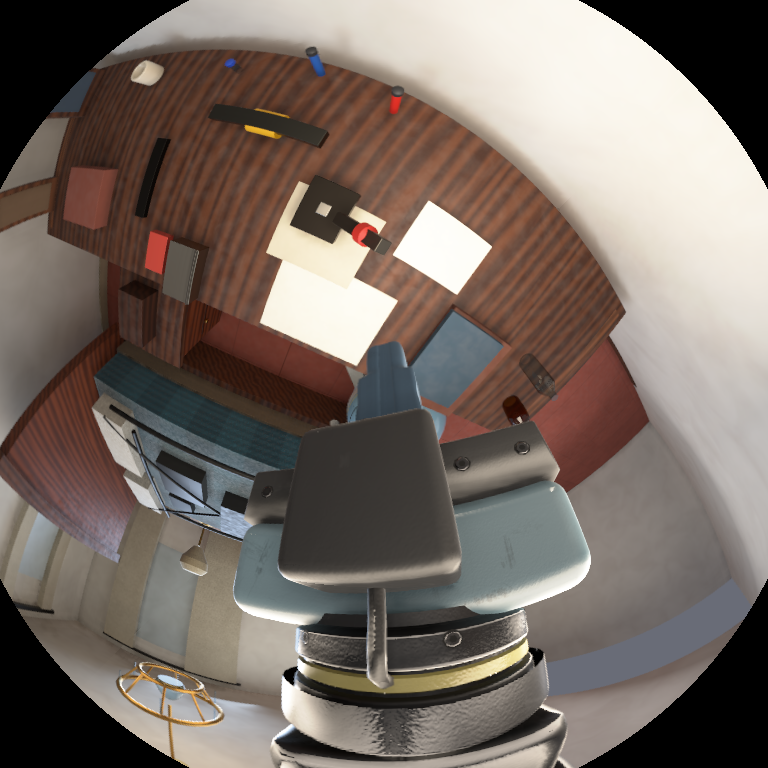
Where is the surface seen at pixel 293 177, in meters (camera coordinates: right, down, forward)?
(-0.233, -0.532, 0.491)

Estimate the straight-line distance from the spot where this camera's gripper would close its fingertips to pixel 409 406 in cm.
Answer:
6.0

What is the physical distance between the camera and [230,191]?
1.590 feet

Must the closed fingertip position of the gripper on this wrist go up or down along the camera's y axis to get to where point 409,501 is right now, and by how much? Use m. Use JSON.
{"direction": "down", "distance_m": 0.032}

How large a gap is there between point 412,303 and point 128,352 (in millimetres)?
1790

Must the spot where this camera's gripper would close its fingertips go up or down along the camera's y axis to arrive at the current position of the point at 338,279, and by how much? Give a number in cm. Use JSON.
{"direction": "up", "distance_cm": 27.7}

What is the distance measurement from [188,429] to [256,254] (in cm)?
106.3

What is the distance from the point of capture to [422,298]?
72.4 centimetres

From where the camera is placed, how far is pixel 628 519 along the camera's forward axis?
227.4 centimetres

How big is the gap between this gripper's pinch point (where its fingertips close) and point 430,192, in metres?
0.623

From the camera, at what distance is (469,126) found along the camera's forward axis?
0.474 metres

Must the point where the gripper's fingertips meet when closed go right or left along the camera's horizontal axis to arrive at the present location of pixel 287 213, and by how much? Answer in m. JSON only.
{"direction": "left", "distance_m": 0.257}

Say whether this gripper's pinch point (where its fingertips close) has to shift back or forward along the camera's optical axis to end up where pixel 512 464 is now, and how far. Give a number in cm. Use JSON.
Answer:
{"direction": "back", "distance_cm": 9.7}

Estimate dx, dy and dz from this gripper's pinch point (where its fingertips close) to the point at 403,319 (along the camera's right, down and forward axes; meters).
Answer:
(0.056, -0.181, 0.607)

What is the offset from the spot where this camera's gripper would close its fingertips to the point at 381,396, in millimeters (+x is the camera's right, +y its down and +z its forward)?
(-4, 18, -45)

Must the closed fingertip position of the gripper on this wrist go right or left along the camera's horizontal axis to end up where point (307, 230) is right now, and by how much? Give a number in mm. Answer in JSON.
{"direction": "left", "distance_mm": 185}

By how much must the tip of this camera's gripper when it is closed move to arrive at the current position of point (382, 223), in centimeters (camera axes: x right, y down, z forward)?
(-0.7, -40.4, 42.8)

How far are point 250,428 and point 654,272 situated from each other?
1.952 metres

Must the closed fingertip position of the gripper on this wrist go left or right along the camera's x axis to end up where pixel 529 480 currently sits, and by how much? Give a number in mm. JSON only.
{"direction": "right", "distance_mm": 34}

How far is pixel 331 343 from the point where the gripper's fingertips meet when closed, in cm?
67.6
